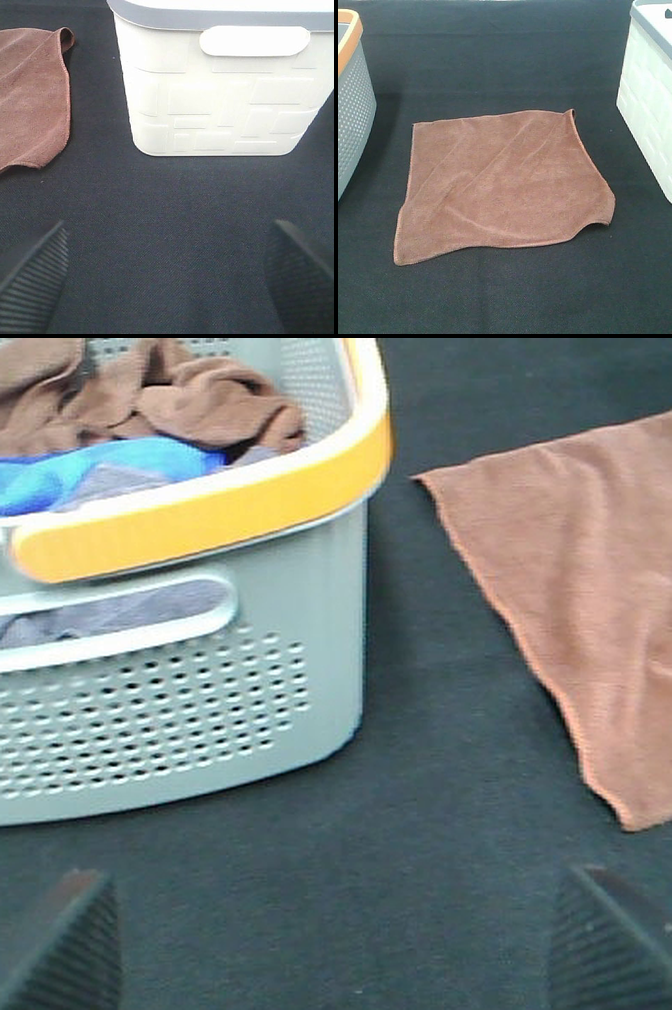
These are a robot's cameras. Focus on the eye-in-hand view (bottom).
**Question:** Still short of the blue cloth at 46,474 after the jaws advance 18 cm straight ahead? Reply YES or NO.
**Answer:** YES.

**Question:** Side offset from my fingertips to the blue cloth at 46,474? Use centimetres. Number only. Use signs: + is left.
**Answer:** 16.3

